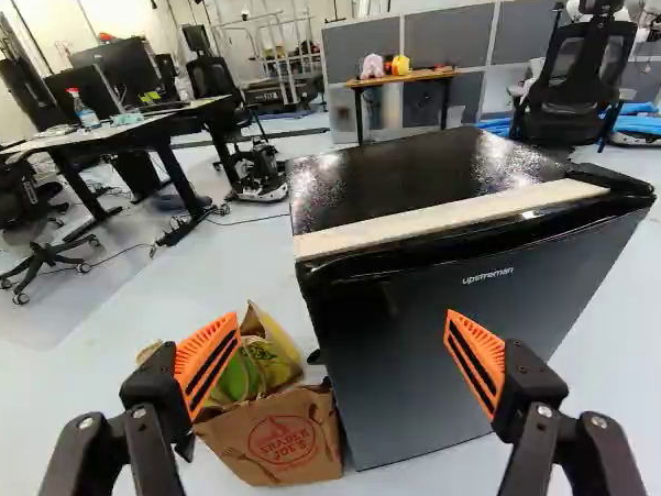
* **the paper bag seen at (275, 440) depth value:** 665 mm.
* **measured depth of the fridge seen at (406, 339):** 366 mm.
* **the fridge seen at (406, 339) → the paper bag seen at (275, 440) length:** 542 mm.
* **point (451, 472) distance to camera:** 684 mm.
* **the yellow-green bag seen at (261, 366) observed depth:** 888 mm.
